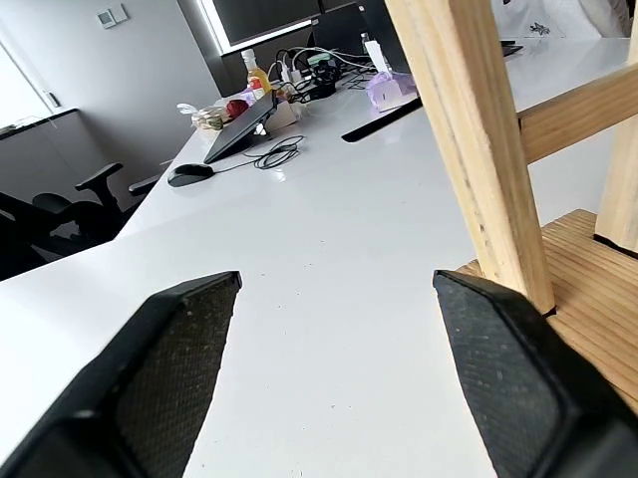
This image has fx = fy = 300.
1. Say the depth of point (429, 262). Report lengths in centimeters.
28.7cm
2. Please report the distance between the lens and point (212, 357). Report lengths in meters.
0.081m
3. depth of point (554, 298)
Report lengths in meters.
0.200m
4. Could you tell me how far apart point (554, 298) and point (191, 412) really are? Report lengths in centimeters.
22.3cm
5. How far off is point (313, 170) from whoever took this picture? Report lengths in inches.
21.3in
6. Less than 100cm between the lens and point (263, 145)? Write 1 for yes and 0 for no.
1
